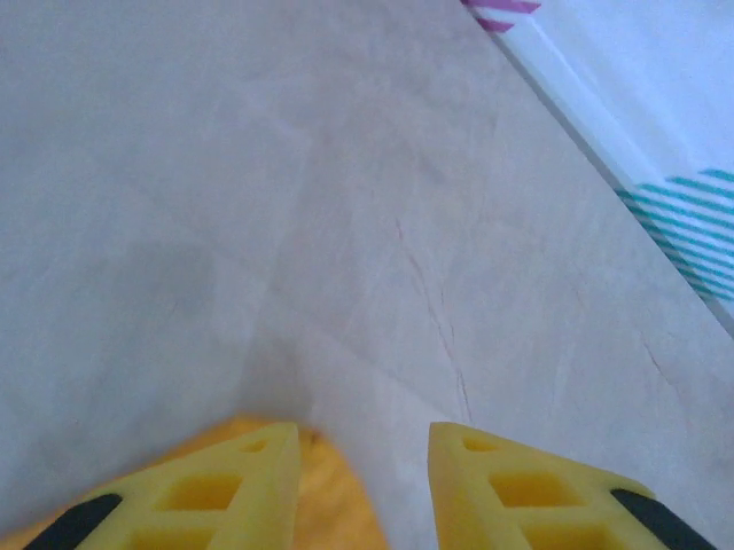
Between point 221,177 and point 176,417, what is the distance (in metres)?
0.068

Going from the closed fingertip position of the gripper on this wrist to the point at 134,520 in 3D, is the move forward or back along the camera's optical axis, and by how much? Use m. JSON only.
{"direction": "back", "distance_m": 0.035}

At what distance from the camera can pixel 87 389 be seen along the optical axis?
11.4 centimetres

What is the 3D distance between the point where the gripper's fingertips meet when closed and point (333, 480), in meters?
0.052

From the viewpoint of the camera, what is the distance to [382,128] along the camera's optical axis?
0.149 m

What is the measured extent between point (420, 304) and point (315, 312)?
0.037 metres

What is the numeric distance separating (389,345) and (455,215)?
52mm

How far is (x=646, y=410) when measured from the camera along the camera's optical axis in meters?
0.201

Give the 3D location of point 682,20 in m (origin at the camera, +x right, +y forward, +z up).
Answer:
(0.096, 0.133, 0.077)

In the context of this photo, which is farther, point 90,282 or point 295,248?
point 295,248

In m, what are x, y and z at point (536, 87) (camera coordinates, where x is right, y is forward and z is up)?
(0.069, 0.176, 0.074)

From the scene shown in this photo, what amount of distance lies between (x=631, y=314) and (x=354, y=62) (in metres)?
0.158

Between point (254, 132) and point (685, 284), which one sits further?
point (685, 284)

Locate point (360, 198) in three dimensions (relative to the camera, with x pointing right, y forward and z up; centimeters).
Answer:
(0.0, 14.5, 2.5)

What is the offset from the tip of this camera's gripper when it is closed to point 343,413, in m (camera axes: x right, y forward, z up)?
(-0.006, 0.049, -0.008)

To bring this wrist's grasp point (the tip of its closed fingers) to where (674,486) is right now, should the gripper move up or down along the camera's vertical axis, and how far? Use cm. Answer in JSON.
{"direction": "down", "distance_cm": 6.3}

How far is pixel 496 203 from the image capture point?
0.167m

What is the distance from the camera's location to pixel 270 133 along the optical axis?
5.26 inches

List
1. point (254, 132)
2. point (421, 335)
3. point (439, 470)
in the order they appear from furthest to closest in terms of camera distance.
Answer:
point (421, 335)
point (254, 132)
point (439, 470)

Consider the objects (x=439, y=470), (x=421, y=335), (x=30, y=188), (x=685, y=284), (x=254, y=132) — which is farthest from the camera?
(x=685, y=284)

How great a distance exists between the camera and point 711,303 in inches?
8.74

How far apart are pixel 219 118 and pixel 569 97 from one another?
0.442 ft

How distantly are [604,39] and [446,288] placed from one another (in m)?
0.099

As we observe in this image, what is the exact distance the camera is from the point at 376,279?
14.7 centimetres

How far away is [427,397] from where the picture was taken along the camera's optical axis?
15.5 cm

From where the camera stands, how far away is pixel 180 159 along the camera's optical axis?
0.123 m

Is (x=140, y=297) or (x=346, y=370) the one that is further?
(x=346, y=370)
